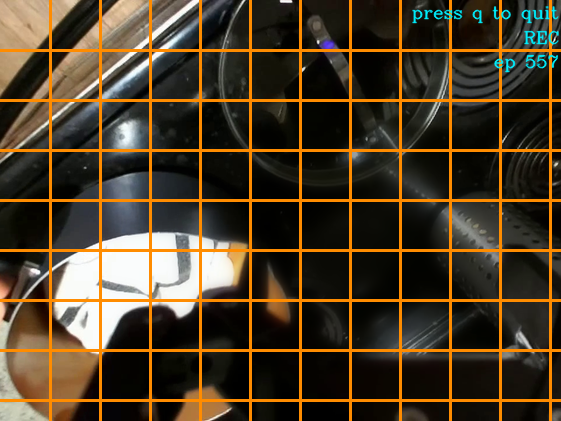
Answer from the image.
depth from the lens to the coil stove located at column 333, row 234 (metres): 0.534
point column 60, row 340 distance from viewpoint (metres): 0.435
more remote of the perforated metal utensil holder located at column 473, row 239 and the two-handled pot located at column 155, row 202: perforated metal utensil holder
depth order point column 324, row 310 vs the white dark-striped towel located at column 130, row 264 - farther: point column 324, row 310
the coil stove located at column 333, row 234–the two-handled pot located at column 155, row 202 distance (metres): 0.249
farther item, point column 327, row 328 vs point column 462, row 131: point column 327, row 328
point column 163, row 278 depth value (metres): 0.416
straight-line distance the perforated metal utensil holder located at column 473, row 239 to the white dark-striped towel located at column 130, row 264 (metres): 0.380
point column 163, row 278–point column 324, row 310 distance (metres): 0.259
